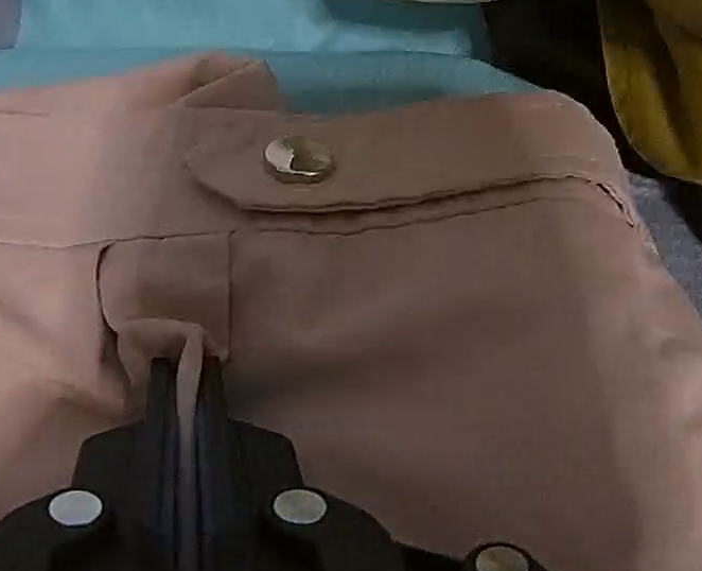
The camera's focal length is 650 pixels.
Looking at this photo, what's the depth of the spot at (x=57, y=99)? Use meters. About 0.15 meters.
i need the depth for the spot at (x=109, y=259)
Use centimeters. Depth: 12 centimeters.
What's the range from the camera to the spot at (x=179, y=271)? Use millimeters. 123 millimeters from the camera.
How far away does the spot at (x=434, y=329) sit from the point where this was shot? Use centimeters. Depth: 11 centimeters.
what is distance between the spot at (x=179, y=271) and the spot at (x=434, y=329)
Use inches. Around 2 inches, point to point.
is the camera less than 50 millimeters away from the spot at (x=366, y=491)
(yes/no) No
